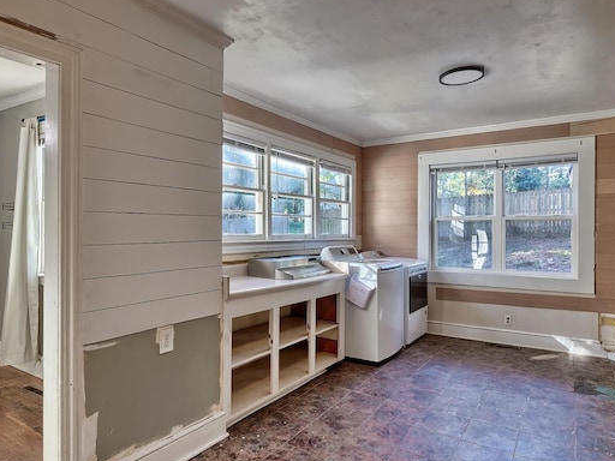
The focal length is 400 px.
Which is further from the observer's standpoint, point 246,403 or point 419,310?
point 419,310

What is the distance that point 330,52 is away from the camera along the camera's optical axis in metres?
2.59

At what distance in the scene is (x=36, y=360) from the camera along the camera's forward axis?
3511 mm

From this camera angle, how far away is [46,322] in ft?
5.75

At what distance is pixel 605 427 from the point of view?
2.40 m

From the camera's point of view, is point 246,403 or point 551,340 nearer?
point 246,403

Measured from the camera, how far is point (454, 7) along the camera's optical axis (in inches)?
80.1

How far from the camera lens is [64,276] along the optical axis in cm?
171

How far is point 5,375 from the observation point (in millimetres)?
3427

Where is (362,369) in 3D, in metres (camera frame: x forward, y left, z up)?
(3.55, -0.50, -1.27)

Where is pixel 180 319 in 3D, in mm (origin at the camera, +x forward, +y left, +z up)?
(2176, 690, -490)

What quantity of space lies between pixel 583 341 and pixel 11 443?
187 inches

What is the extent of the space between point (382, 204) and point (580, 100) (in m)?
2.33

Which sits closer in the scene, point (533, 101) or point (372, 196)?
point (533, 101)

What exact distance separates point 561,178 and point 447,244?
137 centimetres

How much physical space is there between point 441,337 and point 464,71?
9.77 feet

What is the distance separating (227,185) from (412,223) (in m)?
2.53

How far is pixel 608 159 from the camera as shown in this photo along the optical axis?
3.73m

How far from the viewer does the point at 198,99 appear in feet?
7.52

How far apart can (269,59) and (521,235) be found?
10.6ft

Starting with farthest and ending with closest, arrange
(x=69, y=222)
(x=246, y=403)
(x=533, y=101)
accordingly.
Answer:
(x=533, y=101), (x=246, y=403), (x=69, y=222)

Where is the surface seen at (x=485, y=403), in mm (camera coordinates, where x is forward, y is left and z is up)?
(2794, -1300, -1265)

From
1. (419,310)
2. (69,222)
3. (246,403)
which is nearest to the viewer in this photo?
(69,222)
